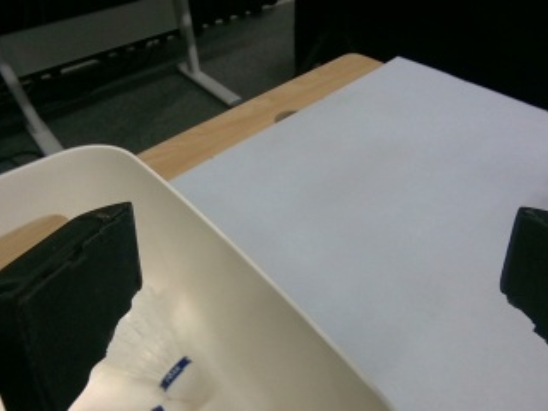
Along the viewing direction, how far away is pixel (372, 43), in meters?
1.553 m, roughly.
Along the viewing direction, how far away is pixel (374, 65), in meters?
0.657 m, roughly.
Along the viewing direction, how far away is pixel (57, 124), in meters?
1.656 m, roughly.
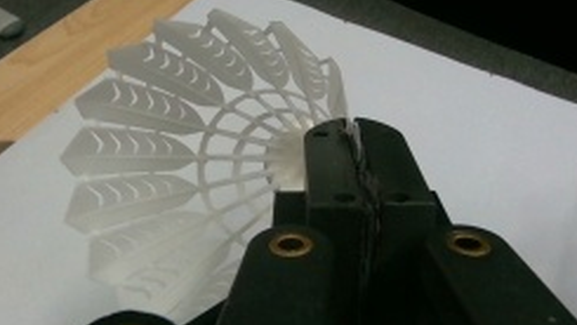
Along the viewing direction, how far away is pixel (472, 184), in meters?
0.325 m, roughly.
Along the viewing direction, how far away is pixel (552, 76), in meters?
1.296 m, roughly.
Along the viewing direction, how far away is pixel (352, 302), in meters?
0.081 m, roughly.
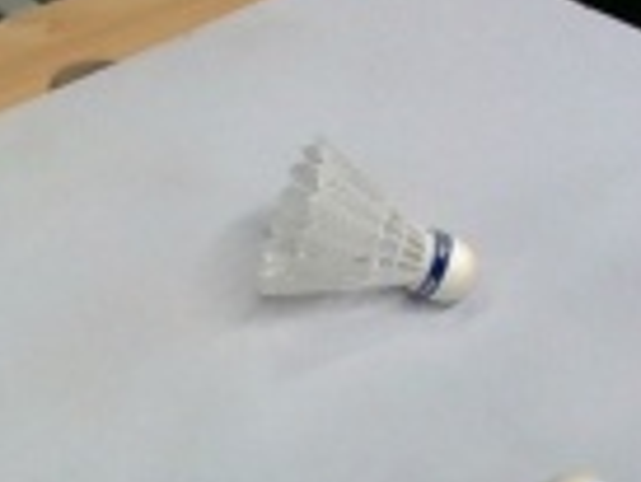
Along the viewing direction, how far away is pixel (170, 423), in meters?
0.346 m, roughly.
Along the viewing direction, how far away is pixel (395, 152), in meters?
0.475 m, roughly.
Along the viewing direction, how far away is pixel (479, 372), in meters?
0.381 m, roughly.
